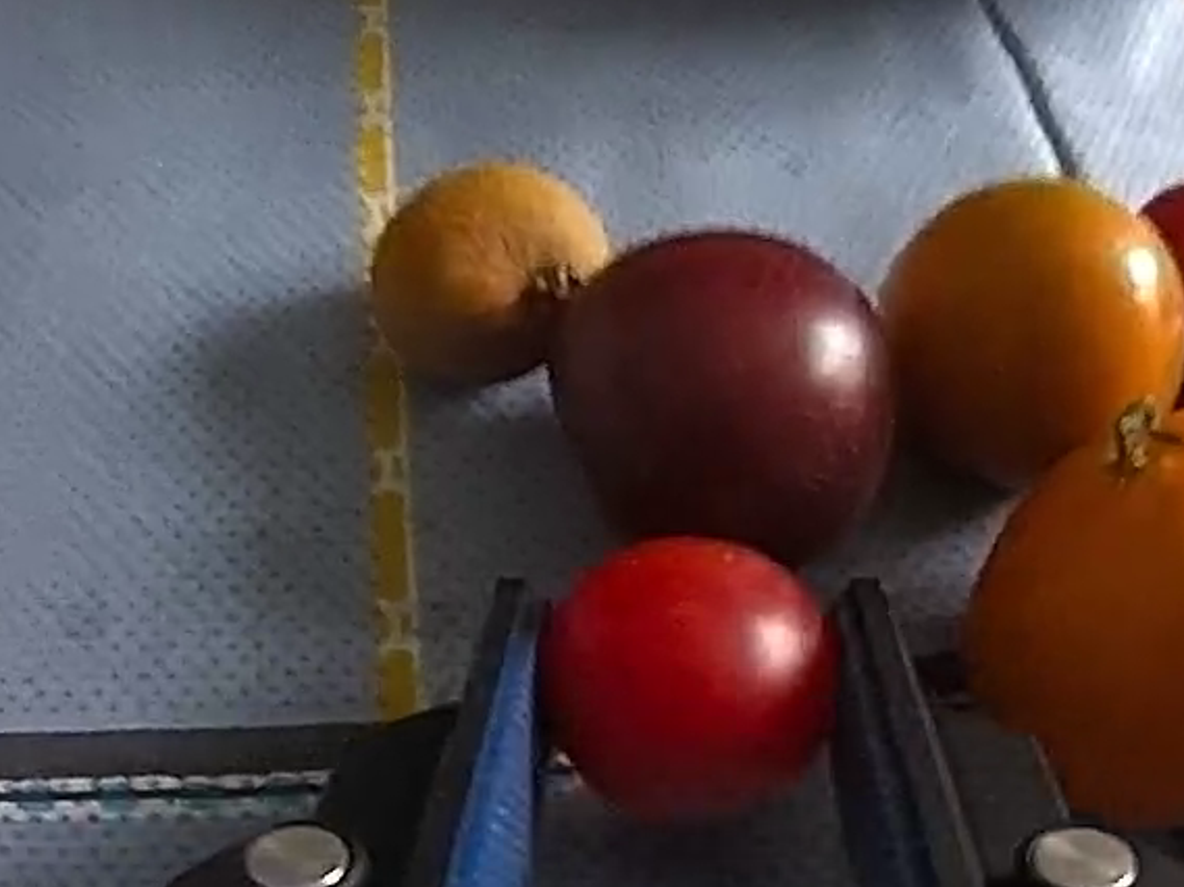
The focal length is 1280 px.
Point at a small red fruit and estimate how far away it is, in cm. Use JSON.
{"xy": [685, 667], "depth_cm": 10.8}
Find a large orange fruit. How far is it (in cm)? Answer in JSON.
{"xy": [1182, 592], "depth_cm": 11.1}
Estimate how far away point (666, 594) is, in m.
0.112
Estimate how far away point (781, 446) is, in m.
0.131
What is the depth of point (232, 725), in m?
0.130
